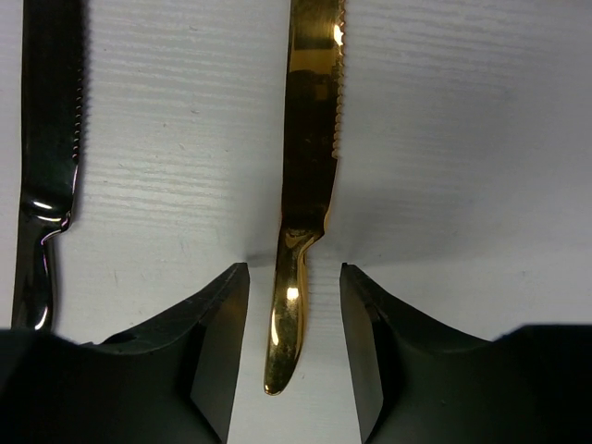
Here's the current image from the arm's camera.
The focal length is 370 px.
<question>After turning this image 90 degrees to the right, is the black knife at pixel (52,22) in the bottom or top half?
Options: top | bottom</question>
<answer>top</answer>
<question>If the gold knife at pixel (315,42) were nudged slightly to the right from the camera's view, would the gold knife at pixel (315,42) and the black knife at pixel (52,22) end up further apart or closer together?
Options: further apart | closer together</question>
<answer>further apart</answer>
